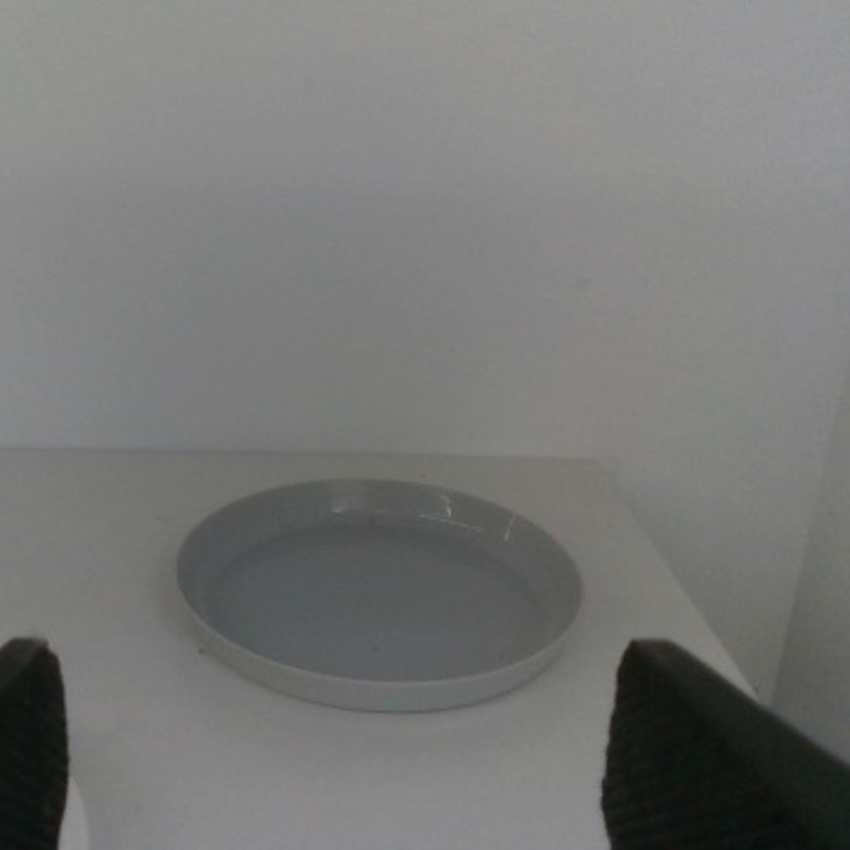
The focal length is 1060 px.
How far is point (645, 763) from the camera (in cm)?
10.8
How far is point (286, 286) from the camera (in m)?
0.619
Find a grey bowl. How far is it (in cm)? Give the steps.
Location: (386, 593)
Endpoints: (182, 595), (579, 595)
Apparent size = 579 - 182 = 397 px
Real size ≈ 18.2 cm
Depth = focal length · real size / apparent size = 1060 · 18.2 / 397 = 48.6 cm
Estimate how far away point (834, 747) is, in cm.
64.6
